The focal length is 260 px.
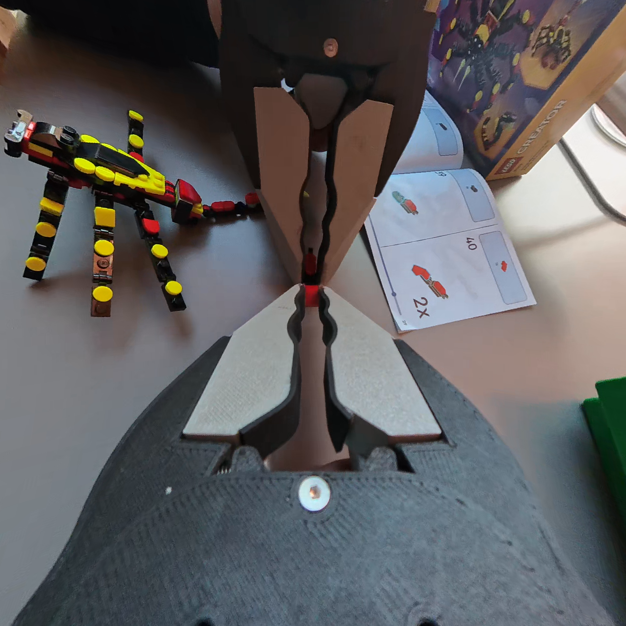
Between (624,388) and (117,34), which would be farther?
(117,34)

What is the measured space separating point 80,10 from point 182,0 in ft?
0.31

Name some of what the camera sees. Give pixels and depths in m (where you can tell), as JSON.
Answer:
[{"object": "table", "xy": [203, 321], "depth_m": 0.163}, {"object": "red brick", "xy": [311, 294]}, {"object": "instruction booklet", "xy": [450, 250], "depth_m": 0.192}, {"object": "spider model", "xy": [101, 176], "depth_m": 0.135}]

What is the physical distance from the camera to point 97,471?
0.13 metres

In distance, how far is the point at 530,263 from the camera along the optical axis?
0.652 feet

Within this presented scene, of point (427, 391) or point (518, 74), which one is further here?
point (518, 74)

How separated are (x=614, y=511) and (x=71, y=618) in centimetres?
23.3

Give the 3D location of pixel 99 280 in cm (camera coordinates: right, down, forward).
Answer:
(-11.2, -1.7, 13.8)

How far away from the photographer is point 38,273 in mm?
158

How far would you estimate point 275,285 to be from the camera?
0.576ft

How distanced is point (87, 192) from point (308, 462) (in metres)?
0.24

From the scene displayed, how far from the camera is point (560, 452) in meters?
0.15

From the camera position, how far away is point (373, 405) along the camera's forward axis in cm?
7.2

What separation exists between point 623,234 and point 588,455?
18.7 cm

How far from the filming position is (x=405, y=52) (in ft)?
0.37

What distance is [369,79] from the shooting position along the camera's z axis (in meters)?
0.12

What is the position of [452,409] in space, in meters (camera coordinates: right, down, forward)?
(0.038, 0.026, 0.071)

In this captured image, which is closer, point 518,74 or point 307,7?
point 307,7
